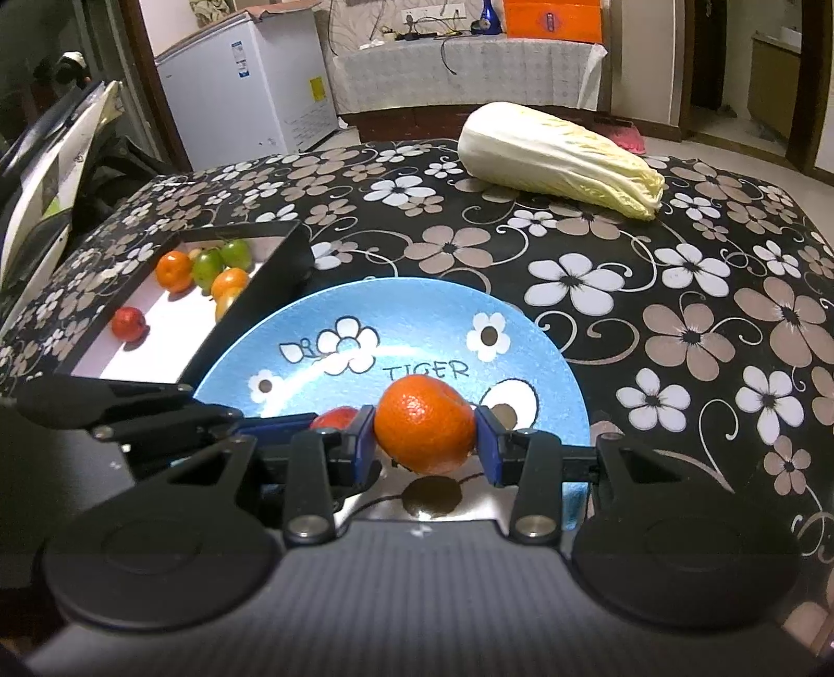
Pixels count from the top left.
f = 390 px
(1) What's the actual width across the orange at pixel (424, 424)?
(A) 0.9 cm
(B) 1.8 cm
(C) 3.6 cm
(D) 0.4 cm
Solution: (C) 3.6 cm
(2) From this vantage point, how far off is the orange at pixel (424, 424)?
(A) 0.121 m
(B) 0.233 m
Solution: (A) 0.121 m
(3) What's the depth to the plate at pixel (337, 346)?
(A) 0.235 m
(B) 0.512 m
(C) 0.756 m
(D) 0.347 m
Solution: (A) 0.235 m
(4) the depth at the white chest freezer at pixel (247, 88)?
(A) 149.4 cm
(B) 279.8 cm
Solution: (A) 149.4 cm
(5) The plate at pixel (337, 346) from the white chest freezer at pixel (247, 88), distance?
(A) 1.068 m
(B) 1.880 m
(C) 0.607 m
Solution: (B) 1.880 m
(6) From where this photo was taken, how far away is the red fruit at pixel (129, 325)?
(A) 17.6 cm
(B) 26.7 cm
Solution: (B) 26.7 cm
